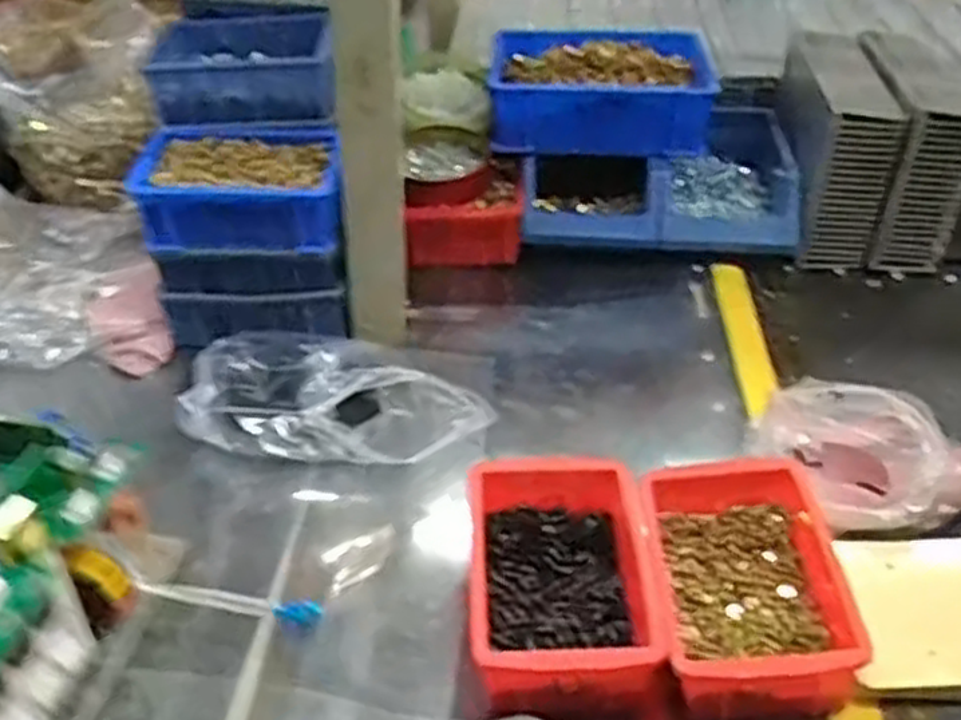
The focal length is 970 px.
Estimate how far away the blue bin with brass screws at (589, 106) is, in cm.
89.2
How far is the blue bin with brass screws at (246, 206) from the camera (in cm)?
72.6
